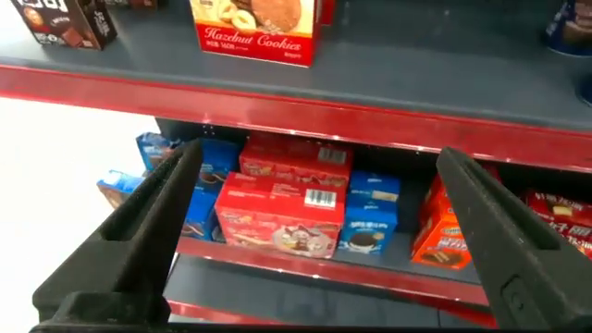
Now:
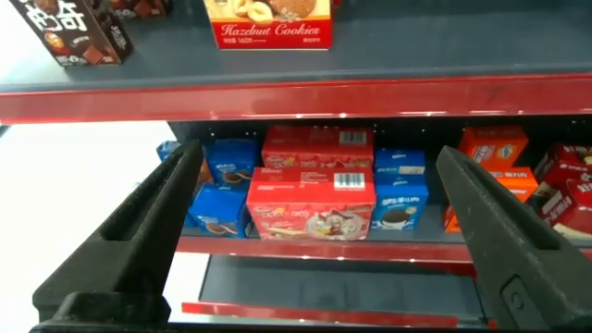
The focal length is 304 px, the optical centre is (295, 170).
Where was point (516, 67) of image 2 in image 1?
[484, 112]
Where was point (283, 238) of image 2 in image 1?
[248, 246]
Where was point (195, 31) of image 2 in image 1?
[178, 29]
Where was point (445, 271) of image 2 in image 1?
[411, 300]
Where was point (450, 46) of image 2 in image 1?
[426, 81]
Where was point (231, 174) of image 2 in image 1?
[208, 174]
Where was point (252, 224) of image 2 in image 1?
[220, 228]
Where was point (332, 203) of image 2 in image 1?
[300, 219]
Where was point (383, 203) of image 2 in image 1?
[351, 225]
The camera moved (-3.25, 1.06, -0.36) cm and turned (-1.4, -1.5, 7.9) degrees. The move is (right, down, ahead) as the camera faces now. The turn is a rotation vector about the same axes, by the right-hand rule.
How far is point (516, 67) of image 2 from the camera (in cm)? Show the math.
Same point in image 1: (484, 112)
Lens distortion: small
Without the rotation = (484, 112) rotated by (1.4, 1.5, -7.9) degrees = (486, 77)
Disparity in x = 486 - 516 = -30 px
Pixels from centre = 486 - 295 = 191 px
Depth = (focal length × move right - pixels from centre × move ahead) / disparity = (304 × (-3.25) - 191 × (-0.36)) / (-30) = (-988 - (-68.76)) / (-30) = -919.24 / (-30) = 30.6 cm
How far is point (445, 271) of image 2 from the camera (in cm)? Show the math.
Same point in image 1: (411, 300)
Lens distortion: small
Without the rotation = (411, 300) rotated by (1.4, 1.5, -7.9) degrees = (435, 275)
Disparity in x = 435 - 445 = -10 px
Pixels from centre = 435 - 295 = 140 px
Depth = (focal length × move right - pixels from centre × move ahead) / disparity = (304 × (-3.25) - 140 × (-0.36)) / (-10) = (-988 - (-50.4)) / (-10) = -937.6 / (-10) = 93.8 cm
